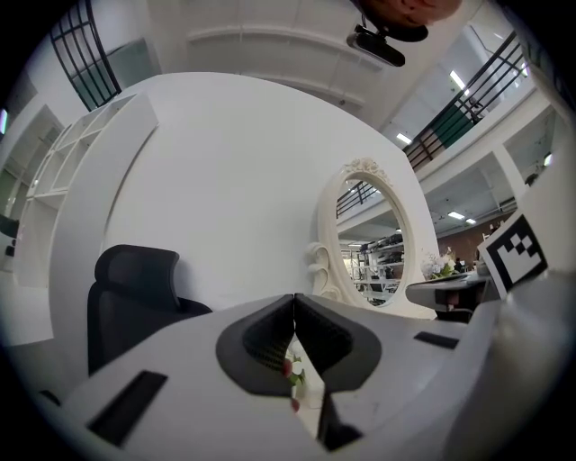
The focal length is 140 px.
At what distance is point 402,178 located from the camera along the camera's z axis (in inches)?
29.74

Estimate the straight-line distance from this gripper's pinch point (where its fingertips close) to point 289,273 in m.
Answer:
0.35

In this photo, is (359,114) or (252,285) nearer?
(252,285)

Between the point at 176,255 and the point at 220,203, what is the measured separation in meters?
0.24

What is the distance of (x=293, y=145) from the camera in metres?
0.62

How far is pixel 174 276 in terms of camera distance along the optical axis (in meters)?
0.36

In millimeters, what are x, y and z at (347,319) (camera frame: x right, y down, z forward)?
(32, 50, 65)

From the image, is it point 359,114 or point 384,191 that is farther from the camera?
point 359,114

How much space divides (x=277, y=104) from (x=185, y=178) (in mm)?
751

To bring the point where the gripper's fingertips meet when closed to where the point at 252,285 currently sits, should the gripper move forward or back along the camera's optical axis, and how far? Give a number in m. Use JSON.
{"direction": "forward", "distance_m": 0.305}

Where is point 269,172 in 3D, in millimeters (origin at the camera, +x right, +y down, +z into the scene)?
(-90, -243, 544)

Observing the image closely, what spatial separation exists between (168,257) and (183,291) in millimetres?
141

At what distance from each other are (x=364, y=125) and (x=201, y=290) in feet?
4.87

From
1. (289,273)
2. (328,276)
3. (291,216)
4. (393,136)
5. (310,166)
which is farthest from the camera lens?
(393,136)

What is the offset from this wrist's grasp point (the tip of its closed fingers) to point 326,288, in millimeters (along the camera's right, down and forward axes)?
(95, 118, 260)

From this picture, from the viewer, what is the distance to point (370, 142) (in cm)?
79.7

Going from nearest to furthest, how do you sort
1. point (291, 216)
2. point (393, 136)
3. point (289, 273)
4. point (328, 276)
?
point (328, 276) < point (289, 273) < point (291, 216) < point (393, 136)

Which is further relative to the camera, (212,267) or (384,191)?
(384,191)

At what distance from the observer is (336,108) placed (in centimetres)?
86.4

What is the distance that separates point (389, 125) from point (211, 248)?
529.1 cm

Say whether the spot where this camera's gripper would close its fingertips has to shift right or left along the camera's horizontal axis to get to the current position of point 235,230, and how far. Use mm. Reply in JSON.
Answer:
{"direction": "left", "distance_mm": 202}

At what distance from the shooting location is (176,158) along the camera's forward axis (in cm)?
48.1

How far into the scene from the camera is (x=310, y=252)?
40.8cm

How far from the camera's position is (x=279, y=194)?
1.723 feet

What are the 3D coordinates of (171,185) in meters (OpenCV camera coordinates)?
(-0.500, -0.188, 0.446)

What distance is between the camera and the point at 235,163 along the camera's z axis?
0.53 meters

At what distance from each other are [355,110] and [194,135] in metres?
4.96
